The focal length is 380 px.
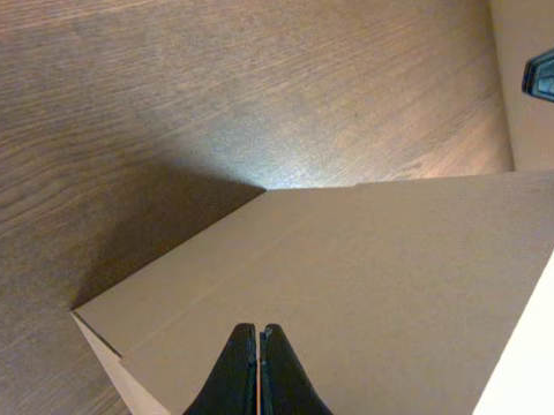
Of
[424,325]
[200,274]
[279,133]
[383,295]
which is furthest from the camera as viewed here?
[279,133]

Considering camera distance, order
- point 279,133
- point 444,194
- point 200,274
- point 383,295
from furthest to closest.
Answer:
point 279,133, point 200,274, point 444,194, point 383,295

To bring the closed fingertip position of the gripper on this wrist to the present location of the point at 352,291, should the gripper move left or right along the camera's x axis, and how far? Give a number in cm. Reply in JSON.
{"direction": "right", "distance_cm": 3.5}

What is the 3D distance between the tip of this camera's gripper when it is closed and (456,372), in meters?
0.053

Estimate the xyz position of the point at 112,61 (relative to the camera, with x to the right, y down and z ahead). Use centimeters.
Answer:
(-11.5, -10.2, 25.7)

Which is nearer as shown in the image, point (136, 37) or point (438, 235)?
point (438, 235)

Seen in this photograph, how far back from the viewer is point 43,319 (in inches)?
9.07

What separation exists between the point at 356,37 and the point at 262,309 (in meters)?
0.380

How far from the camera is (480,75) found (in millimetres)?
686

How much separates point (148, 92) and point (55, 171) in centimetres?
8.7

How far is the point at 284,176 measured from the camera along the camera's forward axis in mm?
368

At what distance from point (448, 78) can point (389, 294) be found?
1.845ft

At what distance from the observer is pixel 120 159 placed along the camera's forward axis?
261mm

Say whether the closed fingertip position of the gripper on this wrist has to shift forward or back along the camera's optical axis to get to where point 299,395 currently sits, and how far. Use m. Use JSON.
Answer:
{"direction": "back", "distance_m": 0.035}

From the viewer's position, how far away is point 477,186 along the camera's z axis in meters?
0.200

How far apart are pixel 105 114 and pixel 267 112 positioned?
0.485 ft

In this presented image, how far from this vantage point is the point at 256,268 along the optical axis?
20.6cm

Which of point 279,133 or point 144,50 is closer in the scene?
point 144,50

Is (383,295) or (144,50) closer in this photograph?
(383,295)

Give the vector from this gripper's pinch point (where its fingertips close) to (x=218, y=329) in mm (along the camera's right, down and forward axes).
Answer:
(-21, 19, 67)

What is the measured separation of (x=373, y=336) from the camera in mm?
124

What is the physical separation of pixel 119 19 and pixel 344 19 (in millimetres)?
261

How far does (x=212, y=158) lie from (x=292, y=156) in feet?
0.305

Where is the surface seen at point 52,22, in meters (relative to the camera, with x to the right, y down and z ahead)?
(-0.143, -0.118, 0.231)

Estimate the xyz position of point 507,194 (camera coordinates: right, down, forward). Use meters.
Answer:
(0.109, -0.006, 0.180)

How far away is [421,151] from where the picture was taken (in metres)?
0.546

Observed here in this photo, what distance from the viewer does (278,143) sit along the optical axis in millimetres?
360
